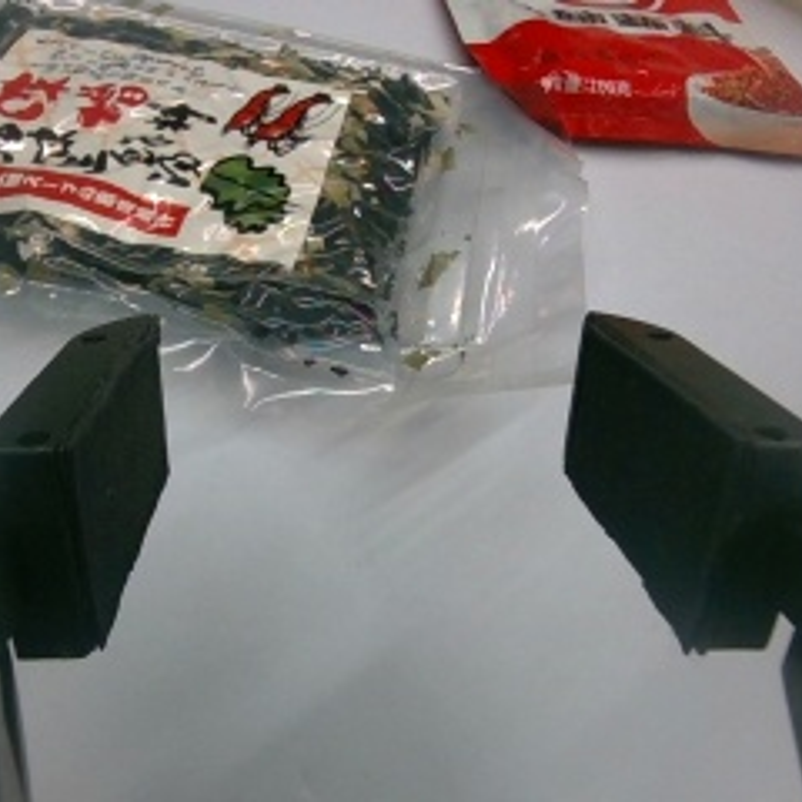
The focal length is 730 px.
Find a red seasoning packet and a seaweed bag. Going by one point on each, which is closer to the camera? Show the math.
Red seasoning packet: pixel (633, 71), depth: about 26.9 cm
Seaweed bag: pixel (285, 188), depth: about 21.8 cm
Depths: 21.8 < 26.9
Closer: seaweed bag
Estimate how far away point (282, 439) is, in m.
0.184
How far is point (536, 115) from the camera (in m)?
0.264
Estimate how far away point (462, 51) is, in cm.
30.9
